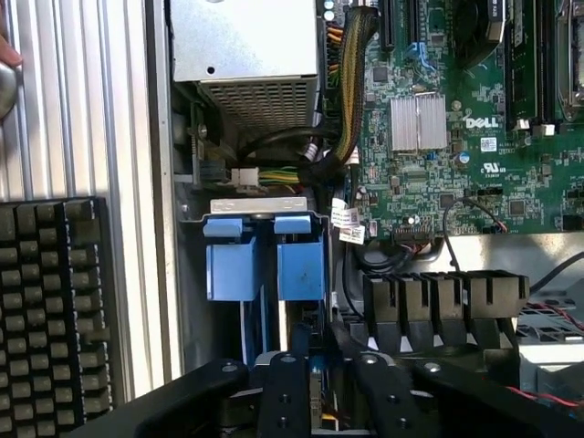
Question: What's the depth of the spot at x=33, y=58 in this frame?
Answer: ~13 inches

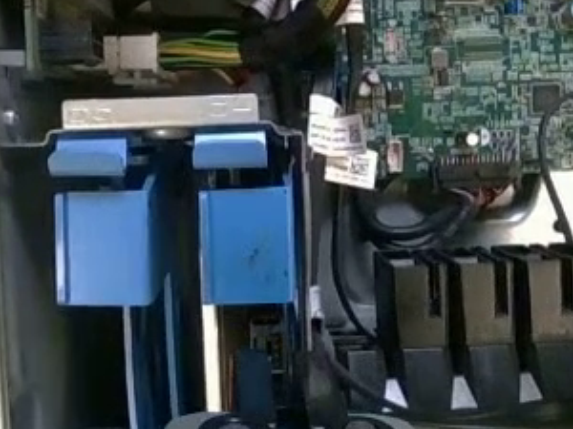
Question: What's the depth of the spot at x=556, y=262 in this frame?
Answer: ~10 inches

